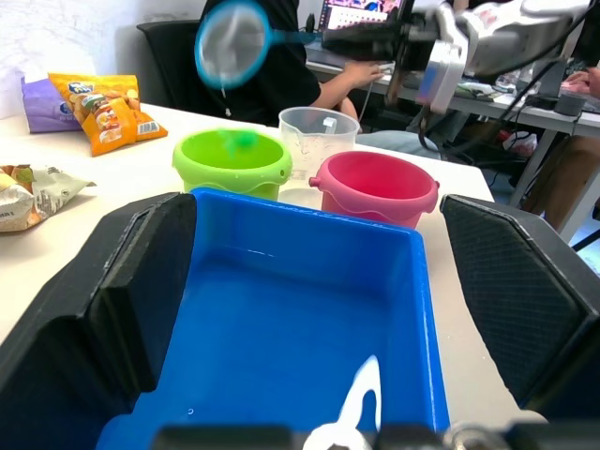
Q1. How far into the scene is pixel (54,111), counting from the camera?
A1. approx. 556 mm

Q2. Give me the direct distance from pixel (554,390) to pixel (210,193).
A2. approx. 279 mm

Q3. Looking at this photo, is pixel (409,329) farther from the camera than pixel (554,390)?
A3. yes

